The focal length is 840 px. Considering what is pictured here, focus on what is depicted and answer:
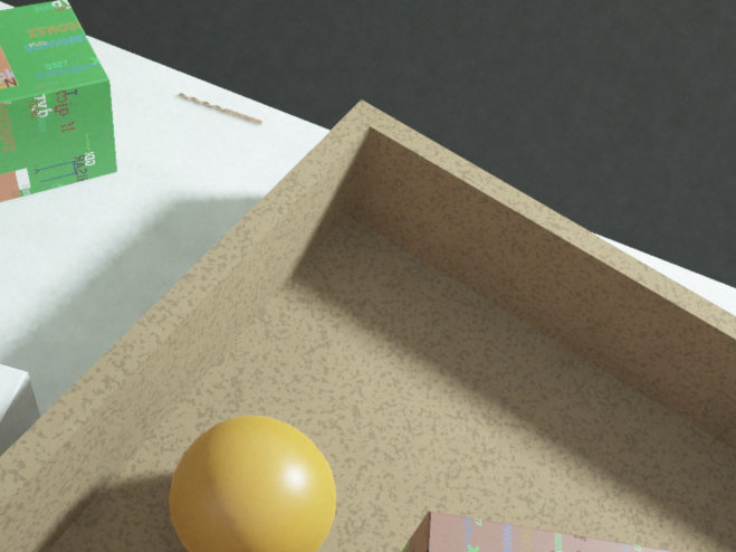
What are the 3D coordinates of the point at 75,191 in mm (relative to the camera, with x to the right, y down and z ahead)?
(-159, -46, 464)

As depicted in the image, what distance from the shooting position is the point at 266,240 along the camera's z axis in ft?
1.253

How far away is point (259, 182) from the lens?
0.491m

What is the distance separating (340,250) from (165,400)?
13.6 cm

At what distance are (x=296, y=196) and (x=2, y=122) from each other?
0.148m

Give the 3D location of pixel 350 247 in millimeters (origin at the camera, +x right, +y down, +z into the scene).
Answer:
(-10, -16, 472)

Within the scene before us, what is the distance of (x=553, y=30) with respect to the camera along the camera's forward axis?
622 mm

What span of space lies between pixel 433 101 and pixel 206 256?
0.393m

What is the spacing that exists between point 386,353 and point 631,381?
13.3cm

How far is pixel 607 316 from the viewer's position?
0.426 meters

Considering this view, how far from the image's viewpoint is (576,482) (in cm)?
41.3

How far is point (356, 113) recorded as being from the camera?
431 mm

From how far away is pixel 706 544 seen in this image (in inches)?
16.00

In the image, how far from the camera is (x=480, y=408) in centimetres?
42.8

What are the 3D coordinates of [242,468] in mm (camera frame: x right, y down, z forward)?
(-47, 72, 318)

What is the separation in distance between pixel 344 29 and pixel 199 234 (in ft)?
0.965

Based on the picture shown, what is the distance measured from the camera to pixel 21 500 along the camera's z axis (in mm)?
301
